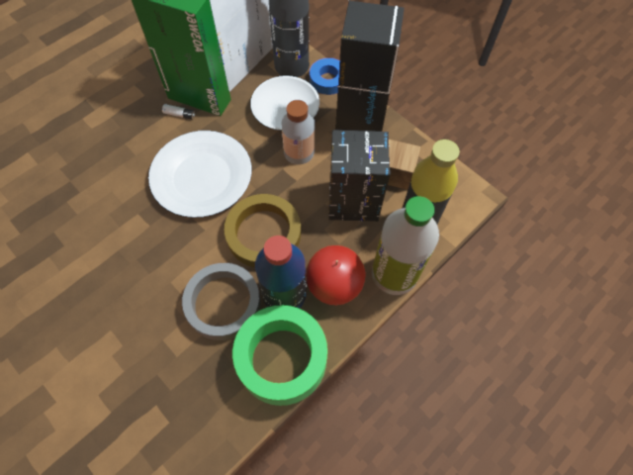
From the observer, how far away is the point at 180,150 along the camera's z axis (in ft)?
2.530

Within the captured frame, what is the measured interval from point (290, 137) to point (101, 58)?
401 mm

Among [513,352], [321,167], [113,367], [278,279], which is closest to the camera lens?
[278,279]

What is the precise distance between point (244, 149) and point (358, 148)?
0.209 metres

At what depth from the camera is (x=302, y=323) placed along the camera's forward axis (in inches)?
24.23

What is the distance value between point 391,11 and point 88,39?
1.842ft

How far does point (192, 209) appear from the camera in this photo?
724 millimetres

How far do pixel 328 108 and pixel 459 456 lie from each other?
2.951 feet

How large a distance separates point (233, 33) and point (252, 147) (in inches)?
6.79

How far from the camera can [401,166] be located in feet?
2.353

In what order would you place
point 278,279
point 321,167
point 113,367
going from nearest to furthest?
point 278,279 → point 113,367 → point 321,167

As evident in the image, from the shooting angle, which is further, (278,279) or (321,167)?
(321,167)

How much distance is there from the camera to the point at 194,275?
66.7 cm

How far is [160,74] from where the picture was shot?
0.778m

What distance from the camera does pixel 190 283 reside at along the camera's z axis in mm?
663

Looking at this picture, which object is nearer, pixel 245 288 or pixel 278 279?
pixel 278 279

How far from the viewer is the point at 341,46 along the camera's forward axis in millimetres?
621

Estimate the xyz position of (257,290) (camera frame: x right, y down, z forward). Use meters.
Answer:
(-0.077, 0.069, 0.659)

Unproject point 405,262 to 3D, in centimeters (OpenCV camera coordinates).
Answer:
(10.3, 2.9, 58.5)

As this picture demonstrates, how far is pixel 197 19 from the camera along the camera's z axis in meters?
0.644

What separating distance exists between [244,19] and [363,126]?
24.5cm

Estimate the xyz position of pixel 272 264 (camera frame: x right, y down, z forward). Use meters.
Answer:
(-0.049, 0.030, 0.560)
